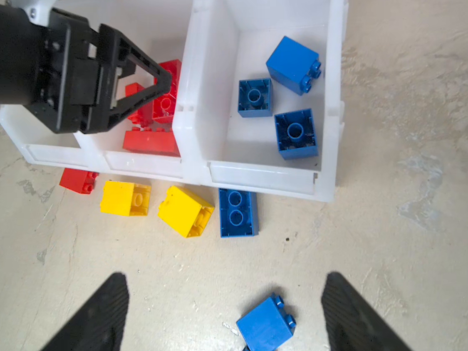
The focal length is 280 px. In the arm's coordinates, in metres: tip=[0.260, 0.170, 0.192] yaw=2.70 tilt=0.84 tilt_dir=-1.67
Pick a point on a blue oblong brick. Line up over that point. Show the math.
Blue oblong brick: at (235, 212)
Going straight down, the gripper lands at: (295, 256)
Offset right in the image: about -0.051 m
Offset up in the image: about 0.036 m
Image right, in the arm's axes = (cos(yaw), sin(yaw)) = (cos(2.70), sin(2.70)) = (-0.904, 0.427)
Image up, in the arm's axes = (-sin(yaw), cos(yaw)) = (-0.427, -0.904)
Move = offset right * image right + offset up * image up = -0.051 * (-0.904, 0.427) + 0.036 * (-0.427, -0.904) = (0.031, -0.054) m
New position = tip + move = (0.260, 0.170) + (0.031, -0.054) = (0.291, 0.116) m
Length of the move = sqrt(0.031^2 + (-0.054)^2) = 0.062 m
Lined up to begin with (within 0.02 m)? 0.062 >= 0.02, so no
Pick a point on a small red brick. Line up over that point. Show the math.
Small red brick: at (78, 180)
Going straight down, the gripper lands at: (295, 256)
Offset right in the image: about -0.252 m
Offset up in the image: about 0.074 m
Image right, in the arm's axes = (cos(yaw), sin(yaw)) = (cos(2.70), sin(2.70)) = (-0.904, 0.427)
Image up, in the arm's axes = (-sin(yaw), cos(yaw)) = (-0.427, -0.904)
Move = offset right * image right + offset up * image up = -0.252 * (-0.904, 0.427) + 0.074 * (-0.427, -0.904) = (0.196, -0.174) m
New position = tip + move = (0.260, 0.170) + (0.196, -0.174) = (0.456, -0.004) m
Length of the move = sqrt(0.196^2 + (-0.174)^2) = 0.262 m
Lined up to begin with (within 0.02 m)? 0.262 >= 0.02, so no
